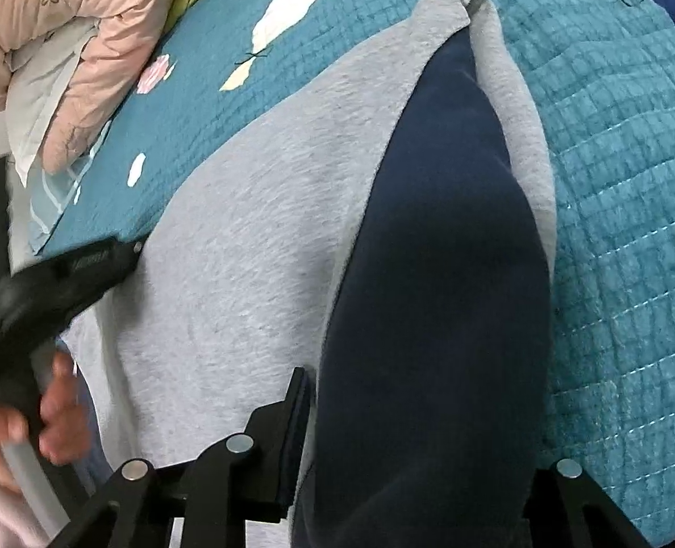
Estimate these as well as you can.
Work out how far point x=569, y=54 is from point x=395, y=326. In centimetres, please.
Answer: about 12.1 cm
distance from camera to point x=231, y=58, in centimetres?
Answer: about 24.6 cm
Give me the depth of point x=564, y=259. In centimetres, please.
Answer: about 9.1 cm
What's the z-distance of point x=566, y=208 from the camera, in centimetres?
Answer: about 9.2 cm
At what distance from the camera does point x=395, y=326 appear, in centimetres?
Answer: about 8.8 cm
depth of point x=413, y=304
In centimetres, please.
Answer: about 8.7 cm
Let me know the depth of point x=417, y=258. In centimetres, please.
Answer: about 8.9 cm
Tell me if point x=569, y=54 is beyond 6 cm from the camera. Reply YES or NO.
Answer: YES
